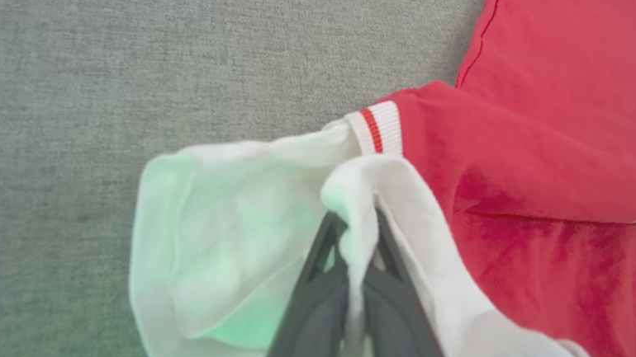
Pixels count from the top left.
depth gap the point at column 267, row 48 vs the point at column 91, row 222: 0.033 m
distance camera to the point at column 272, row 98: 0.135 m
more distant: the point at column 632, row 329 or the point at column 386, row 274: the point at column 632, row 329
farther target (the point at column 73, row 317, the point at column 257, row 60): the point at column 257, row 60
